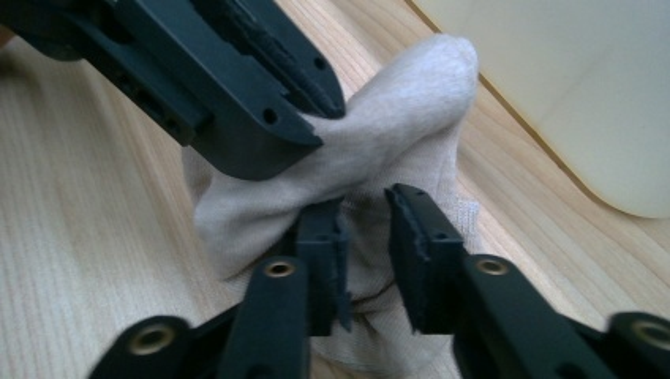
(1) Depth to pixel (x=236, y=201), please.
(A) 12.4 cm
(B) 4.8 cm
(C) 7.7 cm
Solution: C
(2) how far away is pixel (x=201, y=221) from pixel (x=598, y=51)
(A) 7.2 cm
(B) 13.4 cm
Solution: B
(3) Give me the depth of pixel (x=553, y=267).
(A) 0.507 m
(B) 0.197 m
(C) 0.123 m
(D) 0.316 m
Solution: C
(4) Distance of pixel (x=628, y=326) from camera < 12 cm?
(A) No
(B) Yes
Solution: B
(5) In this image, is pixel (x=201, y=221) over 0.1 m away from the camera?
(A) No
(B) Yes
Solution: A
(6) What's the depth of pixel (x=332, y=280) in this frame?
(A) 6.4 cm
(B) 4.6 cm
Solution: A
